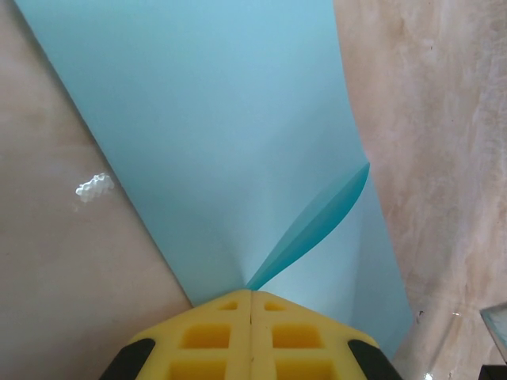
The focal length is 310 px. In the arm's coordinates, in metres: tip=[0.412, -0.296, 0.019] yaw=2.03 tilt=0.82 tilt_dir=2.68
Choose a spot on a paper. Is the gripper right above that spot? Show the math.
Paper: at (214, 106)
Spot straight below the gripper: (246, 304)
Error right in the picture: about -0.013 m
Error up in the picture: about 0.058 m
Picture right, in the arm's axes = (cos(yaw), sin(yaw)) = (cos(2.03), sin(2.03)) = (-0.443, 0.896)
Picture up, in the arm's axes = (-sin(yaw), cos(yaw)) = (-0.896, -0.443)
Move = error right * picture right + error up * picture up = -0.013 * (-0.443, 0.896) + 0.058 * (-0.896, -0.443) = (-0.046, -0.037) m
Goal = tip + move = (0.412, -0.296) + (-0.046, -0.037) = (0.366, -0.333) m
Distance to move = sqrt((-0.046)^2 + (-0.037)^2) = 0.059 m
Lined up (within 0.02 m)? 0.059 >= 0.02, so no
